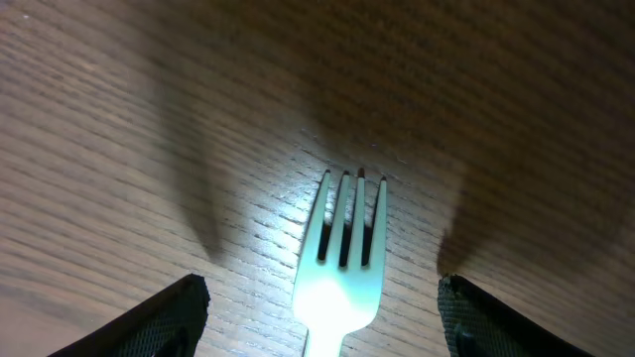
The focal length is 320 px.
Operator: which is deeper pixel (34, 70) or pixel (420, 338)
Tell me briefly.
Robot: My answer is pixel (420, 338).
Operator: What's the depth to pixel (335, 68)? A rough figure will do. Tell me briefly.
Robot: 78 mm, roughly.
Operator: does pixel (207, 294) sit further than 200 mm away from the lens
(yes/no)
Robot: no
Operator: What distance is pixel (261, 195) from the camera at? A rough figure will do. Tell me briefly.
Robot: Roughly 95 mm from the viewpoint.
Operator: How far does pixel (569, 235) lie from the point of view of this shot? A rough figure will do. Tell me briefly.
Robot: The camera is 94 mm from pixel (569, 235).
